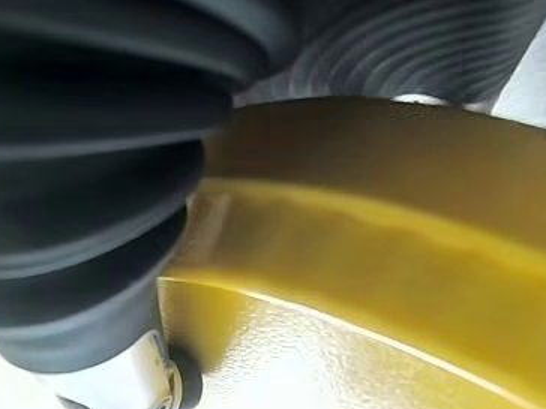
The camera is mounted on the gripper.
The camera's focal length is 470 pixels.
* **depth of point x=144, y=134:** 0.055 meters
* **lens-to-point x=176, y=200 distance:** 0.067 meters
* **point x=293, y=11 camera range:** 0.070 meters
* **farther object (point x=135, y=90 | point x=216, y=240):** point x=216, y=240
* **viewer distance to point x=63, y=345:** 0.065 meters
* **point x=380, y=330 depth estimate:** 0.059 meters
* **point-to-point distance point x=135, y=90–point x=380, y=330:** 0.040 meters
